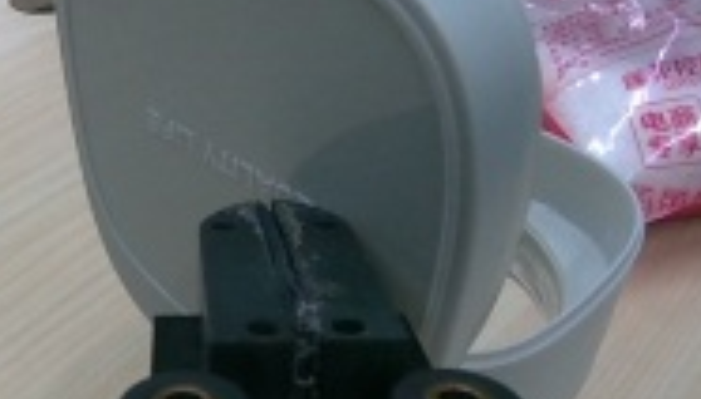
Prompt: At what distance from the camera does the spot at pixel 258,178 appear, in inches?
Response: It's about 4.8 inches away.

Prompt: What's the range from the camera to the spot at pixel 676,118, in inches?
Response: 12.2 inches, roughly.

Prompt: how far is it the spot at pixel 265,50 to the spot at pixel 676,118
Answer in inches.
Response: Just about 9.5 inches.

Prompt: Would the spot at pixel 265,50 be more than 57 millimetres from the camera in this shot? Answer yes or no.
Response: yes

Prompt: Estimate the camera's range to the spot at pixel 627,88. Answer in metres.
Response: Estimated at 0.318 metres.

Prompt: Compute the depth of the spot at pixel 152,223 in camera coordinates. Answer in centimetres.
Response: 16.1 centimetres or so.

